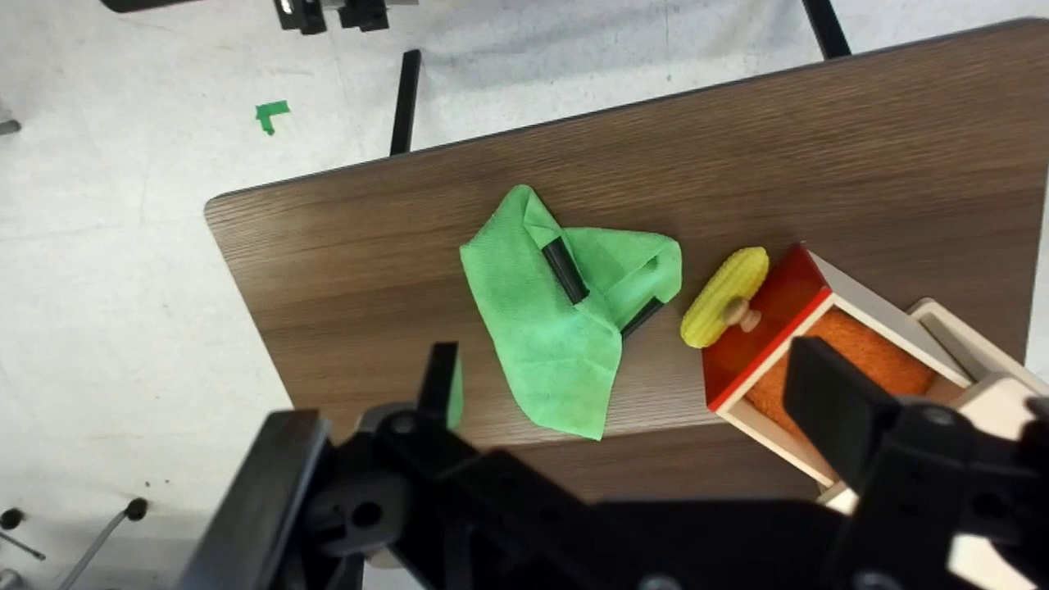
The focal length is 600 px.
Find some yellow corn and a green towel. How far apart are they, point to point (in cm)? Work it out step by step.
Yellow corn: pixel (729, 296), depth ≈ 44.3 cm
Green towel: pixel (557, 344), depth ≈ 47.7 cm
Offset in the image plane ≈ 13.1 cm
Depth offset = 47.7 - 44.3 = 3.4 cm
Straight-line distance = √(offset in the image plane² + depth offset²) = √(13.1² + 3.4²) = 13.5 cm
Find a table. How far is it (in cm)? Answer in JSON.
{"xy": [352, 238], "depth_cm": 50.9}
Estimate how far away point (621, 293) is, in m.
0.457
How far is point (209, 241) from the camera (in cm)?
144.5
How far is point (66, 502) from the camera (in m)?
2.051
